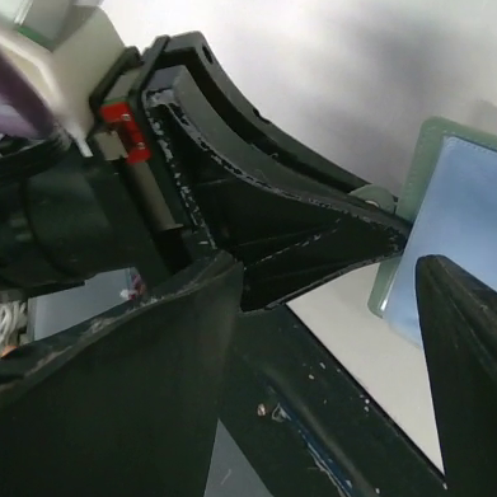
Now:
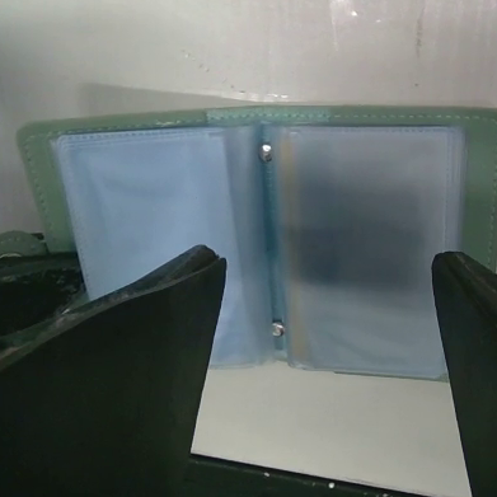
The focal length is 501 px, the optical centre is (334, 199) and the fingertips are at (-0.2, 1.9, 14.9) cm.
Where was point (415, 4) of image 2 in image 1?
out of view
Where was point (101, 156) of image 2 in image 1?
[470, 165]
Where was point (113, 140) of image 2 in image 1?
[488, 157]
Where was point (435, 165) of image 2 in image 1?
out of view
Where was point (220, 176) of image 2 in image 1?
out of view
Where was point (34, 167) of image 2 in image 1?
[421, 149]
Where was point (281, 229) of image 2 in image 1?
out of view
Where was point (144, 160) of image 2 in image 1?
out of view
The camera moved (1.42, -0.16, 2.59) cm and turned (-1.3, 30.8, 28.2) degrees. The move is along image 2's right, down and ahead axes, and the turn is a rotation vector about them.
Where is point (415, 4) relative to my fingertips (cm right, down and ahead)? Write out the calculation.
Match in image 1: out of view, so can't triangulate
Depth ≈ 15.5 cm
Right of the camera = (x − centre x) × depth ÷ focal length = (415 − 334) × 15.5 ÷ 501 = 2.5 cm
Down from the camera = (y − centre y) × depth ÷ focal length = (4 − 199) × 15.5 ÷ 501 = -6.0 cm
From the fingertips = (right, down, depth) − fingertips = (2.5, -6.0, 15.5) − (-0.2, 1.9, 14.9) = (2.7, -7.9, 0.6) cm
Between the fingers? no
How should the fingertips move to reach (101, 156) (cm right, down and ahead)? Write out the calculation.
Match in image 1: (470, 165)
Lens distortion: small
Without the rotation = (470, 165) rotated by (1.3, -30.8, -28.2) degrees = (169, 159)
Parallax in x = 169 − 101 = 68 px
Pixels from centre = 169 − 334 = -165 px
Depth = (focal length × move right − pixels from centre × move ahead) ÷ parallax = (501 × 1.42 − (-165) × 2.59) ÷ 68 = (711.42 − (-427.35)) ÷ 68 = 1138.77 ÷ 68 = 16.7 cm
Right of the camera = (x − centre x) × depth ÷ focal length = (101 − 334) × 16.7 ÷ 501 = -7.8 cm
Down from the camera = (y − centre y) × depth ÷ focal length = (156 − 199) × 16.7 ÷ 501 = -1.4 cm
From the fingertips = (right, down, depth) − fingertips = (-7.8, -1.4, 16.7) − (-0.2, 1.9, 14.9) = (-7.6, -3.3, 1.8) cm
Between the fingers? no
